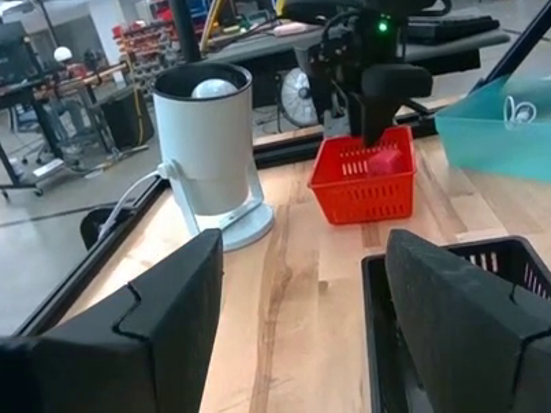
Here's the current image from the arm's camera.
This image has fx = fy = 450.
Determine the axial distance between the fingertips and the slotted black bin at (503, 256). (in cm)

17.3 cm

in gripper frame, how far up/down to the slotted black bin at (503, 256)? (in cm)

10.7 cm down

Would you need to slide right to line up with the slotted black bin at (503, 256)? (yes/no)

Yes

